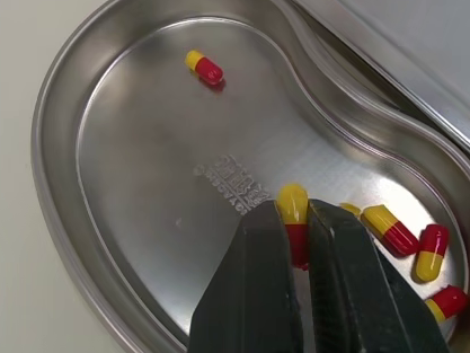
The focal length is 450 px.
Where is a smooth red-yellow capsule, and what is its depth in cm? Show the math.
Pixel: (397, 239)
Endpoints: (366, 208), (412, 253)
Span in the image = sqrt((412 - 366)**2 + (253 - 208)**2) = 64 px
Real span ~ 2.1 cm
Distance = focal length * real span / span in the image = 450 * 2.1 / 64 = 14.8 cm
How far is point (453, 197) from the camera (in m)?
0.145
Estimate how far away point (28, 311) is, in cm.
16.1
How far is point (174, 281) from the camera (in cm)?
15.8
